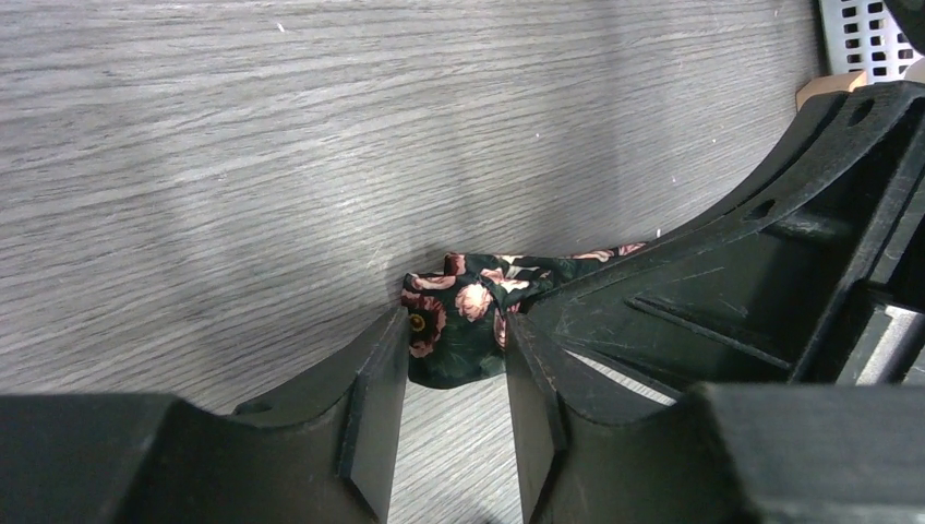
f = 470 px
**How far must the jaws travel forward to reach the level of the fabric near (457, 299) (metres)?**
The fabric near (457, 299): 0.006 m.

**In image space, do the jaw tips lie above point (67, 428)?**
Yes.

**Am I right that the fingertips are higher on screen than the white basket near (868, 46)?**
No.

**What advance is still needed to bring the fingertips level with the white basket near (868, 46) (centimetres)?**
About 21.5 cm.

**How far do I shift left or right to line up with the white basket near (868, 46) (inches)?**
10.4 in right, more or less.

